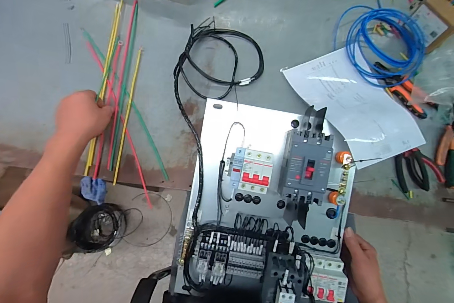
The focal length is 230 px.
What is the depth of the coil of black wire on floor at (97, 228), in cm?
100.9
